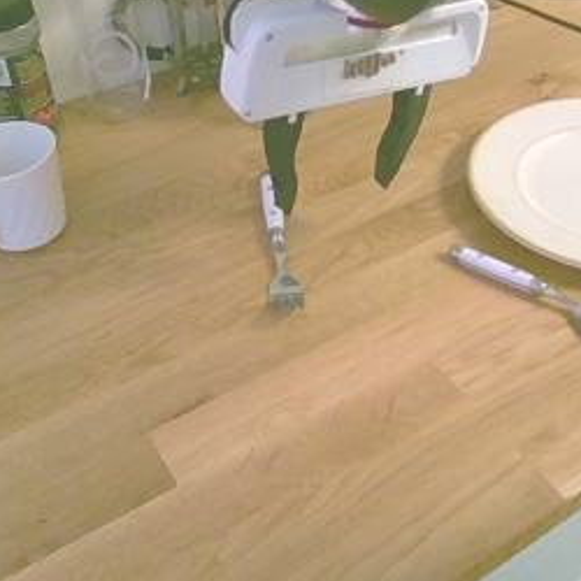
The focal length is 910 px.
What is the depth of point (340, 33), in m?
0.603
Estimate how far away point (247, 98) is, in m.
0.594
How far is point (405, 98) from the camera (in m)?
0.681
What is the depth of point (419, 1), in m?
0.438
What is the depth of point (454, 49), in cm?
66.7
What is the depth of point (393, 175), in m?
0.725
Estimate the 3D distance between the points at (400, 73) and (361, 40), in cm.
4.7
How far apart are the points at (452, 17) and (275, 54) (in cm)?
13.8
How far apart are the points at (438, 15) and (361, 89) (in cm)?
7.4
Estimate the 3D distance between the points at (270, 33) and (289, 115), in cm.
7.5
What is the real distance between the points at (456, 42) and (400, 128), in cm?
8.0
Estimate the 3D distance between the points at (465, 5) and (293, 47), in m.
0.128
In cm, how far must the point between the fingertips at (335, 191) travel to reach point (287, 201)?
5.0
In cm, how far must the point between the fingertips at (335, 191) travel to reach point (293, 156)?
7.3
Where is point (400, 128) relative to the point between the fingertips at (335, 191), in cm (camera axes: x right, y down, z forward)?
5.0, -4.9, -2.1
